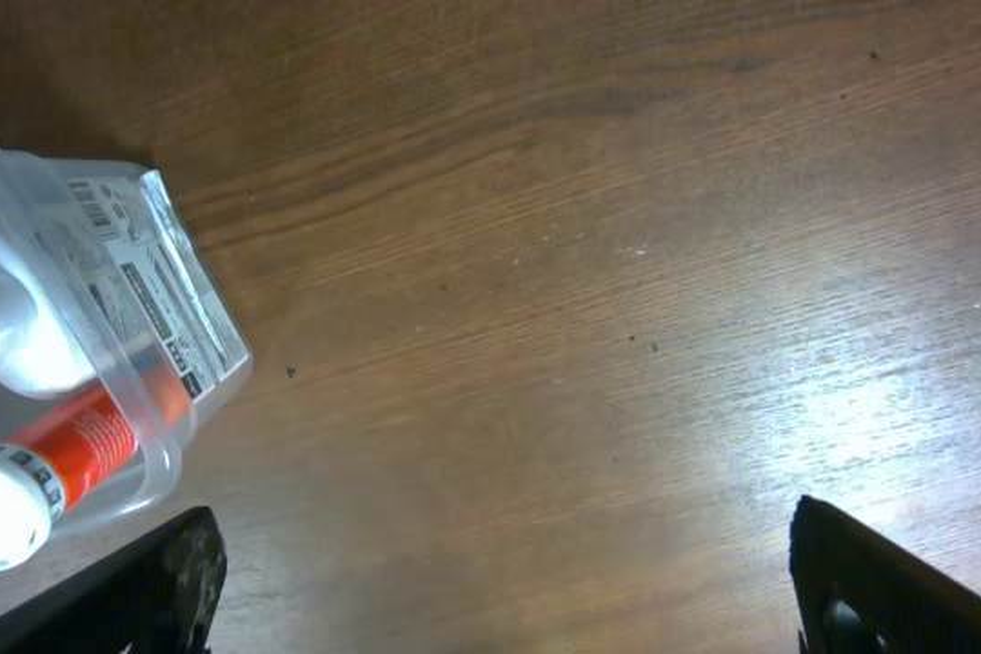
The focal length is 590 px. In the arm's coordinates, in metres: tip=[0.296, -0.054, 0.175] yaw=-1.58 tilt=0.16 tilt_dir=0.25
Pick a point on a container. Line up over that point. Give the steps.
Container: pixel (71, 320)
Where the gripper would land: (502, 292)
Gap right in the image ≈ -0.132 m
Gap up in the image ≈ 0.011 m (as if seen from straight overhead; perspective puts the point's pixel below the landing spot)
Image right, in the arm's axes = (cos(yaw), sin(yaw)) = (cos(-1.58), sin(-1.58)) = (-0.009, -1.000)
Image up, in the arm's axes = (-sin(yaw), cos(yaw)) = (1.000, -0.009)
Move = gap right × image right + gap up × image up = -0.132 × (-0.009, -1.000) + 0.011 × (1.000, -0.009) = (0.012, 0.132) m
Goal = tip + move = (0.296, -0.054) + (0.012, 0.132) = (0.308, 0.078) m
Distance to move = √(0.012² + 0.132²) = 0.133 m
Lined up to begin with (within 0.02 m)? 0.133 ≥ 0.02, so no
